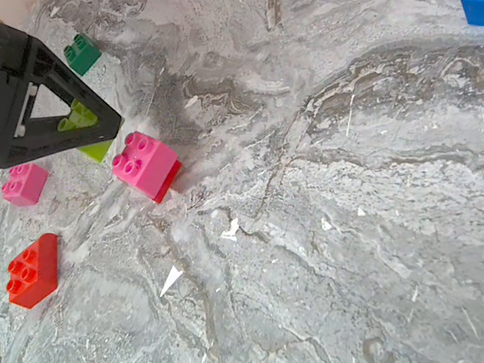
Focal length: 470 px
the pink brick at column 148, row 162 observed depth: 324 mm.
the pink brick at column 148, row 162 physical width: 40 mm.
